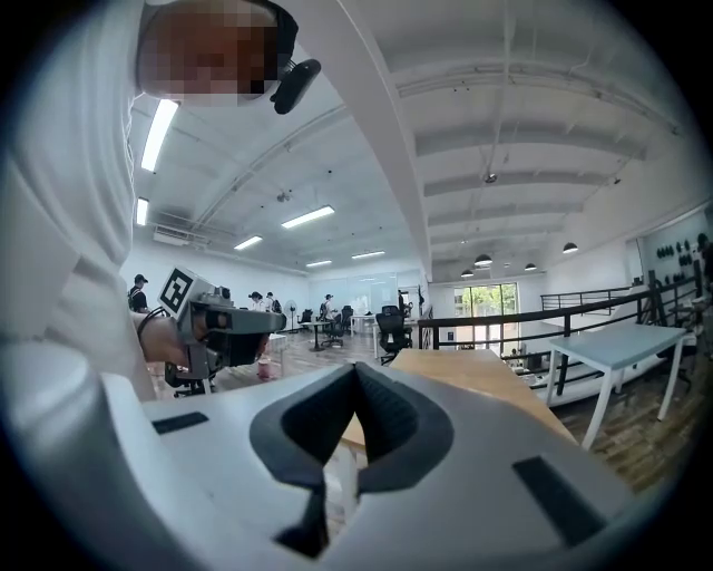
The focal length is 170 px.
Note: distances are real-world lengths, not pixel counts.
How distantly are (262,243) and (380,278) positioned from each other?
4.607m

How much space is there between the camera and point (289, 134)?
1.791 meters

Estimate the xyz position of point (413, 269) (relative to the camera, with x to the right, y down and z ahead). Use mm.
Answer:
(2169, -500, 6039)

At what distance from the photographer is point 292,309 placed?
651.9 cm

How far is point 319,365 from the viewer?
3.180 metres

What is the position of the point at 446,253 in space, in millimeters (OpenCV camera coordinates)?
(3863, -1239, 6606)

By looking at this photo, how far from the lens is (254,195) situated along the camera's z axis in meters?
3.217

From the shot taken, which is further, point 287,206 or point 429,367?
point 287,206

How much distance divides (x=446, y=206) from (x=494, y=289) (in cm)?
487.2

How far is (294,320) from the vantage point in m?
6.563

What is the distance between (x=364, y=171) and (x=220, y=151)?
8.291 ft

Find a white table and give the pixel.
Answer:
[614, 341]

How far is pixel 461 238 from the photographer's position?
17.812 feet

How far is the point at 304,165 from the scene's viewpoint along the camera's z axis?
2.620 meters

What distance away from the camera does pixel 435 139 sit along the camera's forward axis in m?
2.058

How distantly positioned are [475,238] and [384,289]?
3884mm

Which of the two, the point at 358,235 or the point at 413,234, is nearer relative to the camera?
the point at 413,234

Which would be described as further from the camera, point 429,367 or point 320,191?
point 320,191
